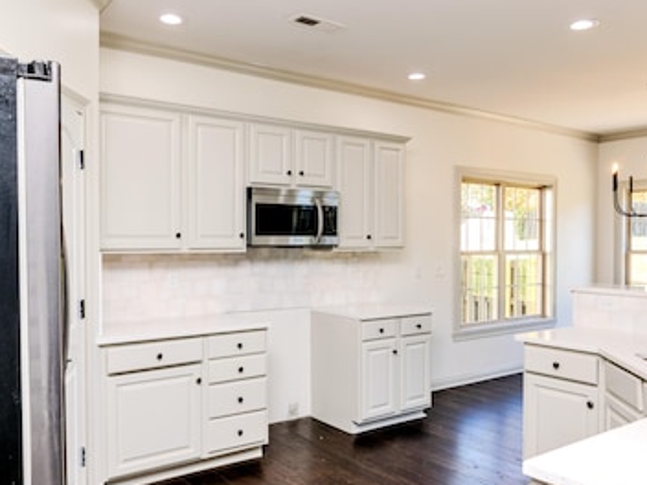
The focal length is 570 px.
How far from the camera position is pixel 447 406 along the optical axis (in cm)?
481

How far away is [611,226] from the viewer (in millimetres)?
6912

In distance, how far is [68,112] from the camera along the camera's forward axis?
276cm

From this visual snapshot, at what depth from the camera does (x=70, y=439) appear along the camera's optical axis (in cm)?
263

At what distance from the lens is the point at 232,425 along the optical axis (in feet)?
11.4

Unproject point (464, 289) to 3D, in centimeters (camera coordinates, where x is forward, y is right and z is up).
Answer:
(580, 141, -49)

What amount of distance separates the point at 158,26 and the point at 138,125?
0.61 m

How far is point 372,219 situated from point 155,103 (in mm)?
1946

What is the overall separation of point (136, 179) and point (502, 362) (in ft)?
13.8

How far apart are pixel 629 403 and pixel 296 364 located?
2.55m

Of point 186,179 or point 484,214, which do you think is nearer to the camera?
point 186,179

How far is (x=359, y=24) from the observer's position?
354cm

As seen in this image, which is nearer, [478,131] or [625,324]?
[625,324]

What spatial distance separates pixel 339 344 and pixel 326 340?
0.52 ft

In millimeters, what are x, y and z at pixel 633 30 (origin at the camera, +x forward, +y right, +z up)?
(3663, 1893, 1291)

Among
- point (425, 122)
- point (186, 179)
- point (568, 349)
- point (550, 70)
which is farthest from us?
point (425, 122)

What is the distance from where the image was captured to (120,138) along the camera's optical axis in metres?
3.40

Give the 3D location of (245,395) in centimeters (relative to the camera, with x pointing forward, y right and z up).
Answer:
(354, -50, -98)

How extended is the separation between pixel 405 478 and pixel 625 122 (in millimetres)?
4899

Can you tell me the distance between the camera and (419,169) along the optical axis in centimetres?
534

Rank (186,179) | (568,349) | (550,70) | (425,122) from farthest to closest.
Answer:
1. (425,122)
2. (550,70)
3. (186,179)
4. (568,349)

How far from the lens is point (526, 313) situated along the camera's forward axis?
6.38 m

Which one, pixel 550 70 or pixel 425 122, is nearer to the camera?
pixel 550 70
